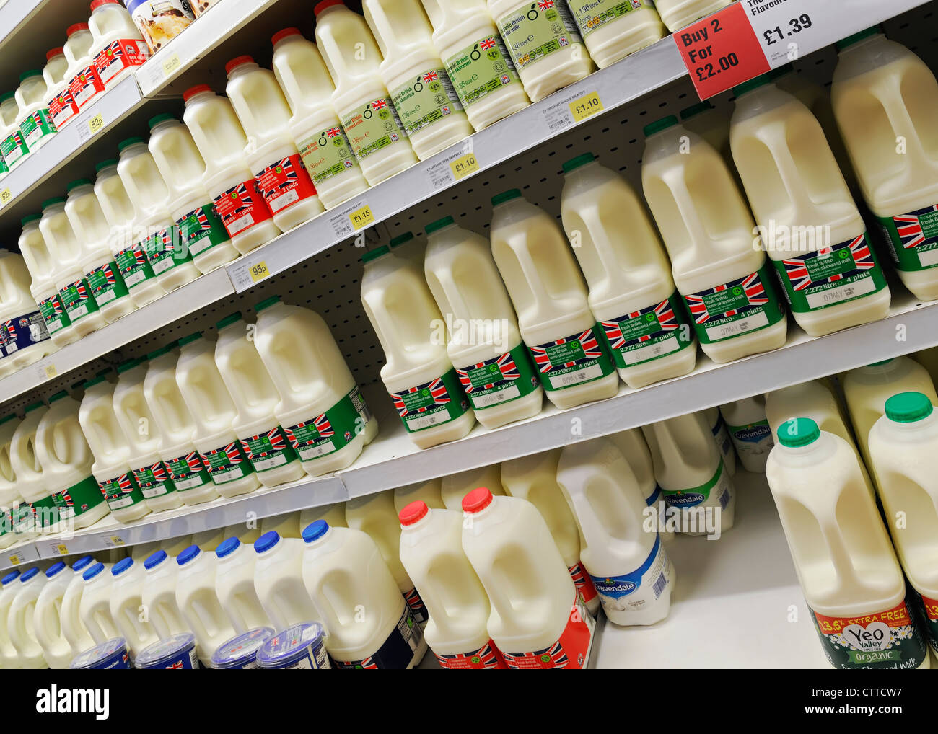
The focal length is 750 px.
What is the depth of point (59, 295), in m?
1.261
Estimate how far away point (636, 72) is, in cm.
71.2
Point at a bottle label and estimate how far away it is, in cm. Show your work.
Location: (830, 275)
Opposite edges: (782, 287), (878, 263)
Apparent size = √((878 - 782)² + (287 - 263)²) = 99 px
Actual size ≈ 9.6 cm
Depth = focal length × actual size / apparent size = 750 × 9.6 / 99 = 72.7 cm
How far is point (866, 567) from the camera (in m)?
0.738
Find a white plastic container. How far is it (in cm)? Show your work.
Location: (711, 244)
Opposite edges: (660, 120), (754, 352)
Apparent size = √((754 - 660)² + (352 - 120)²) = 250 px
Actual size ≈ 26.0 cm
Depth = focal length × actual size / apparent size = 750 × 26.0 / 250 = 78.0 cm
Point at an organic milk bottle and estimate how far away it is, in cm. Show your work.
Location: (805, 212)
Opposite edges: (750, 81), (852, 324)
Apparent size = √((852 - 750)² + (324 - 81)²) = 264 px
Actual size ≈ 25.8 cm
Depth = focal length × actual size / apparent size = 750 × 25.8 / 264 = 73.3 cm
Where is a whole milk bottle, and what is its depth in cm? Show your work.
Location: (843, 553)
Opposite edges: (790, 420), (887, 668)
Apparent size = √((887 - 790)² + (668 - 420)²) = 266 px
Actual size ≈ 25.8 cm
Depth = focal length × actual size / apparent size = 750 × 25.8 / 266 = 72.7 cm
